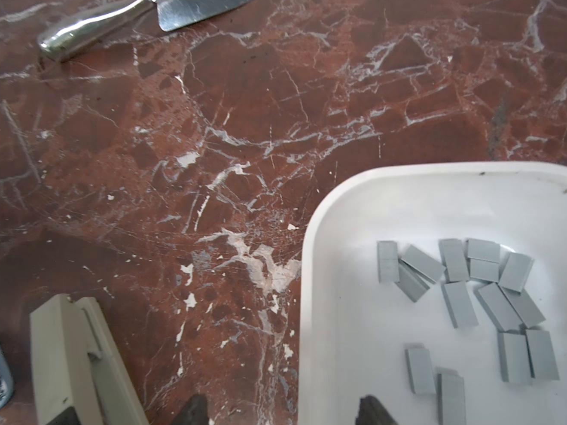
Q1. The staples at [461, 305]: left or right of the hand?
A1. Right.

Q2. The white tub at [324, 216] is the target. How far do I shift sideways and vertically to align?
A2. Right: 2.6 cm, then up: 2.9 cm.

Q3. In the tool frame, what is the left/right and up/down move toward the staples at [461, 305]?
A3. Right: 11.9 cm, then down: 3.0 cm.

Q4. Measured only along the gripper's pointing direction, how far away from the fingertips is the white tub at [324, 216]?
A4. ~8.5 cm.

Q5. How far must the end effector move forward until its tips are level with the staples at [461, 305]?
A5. ~8.7 cm.

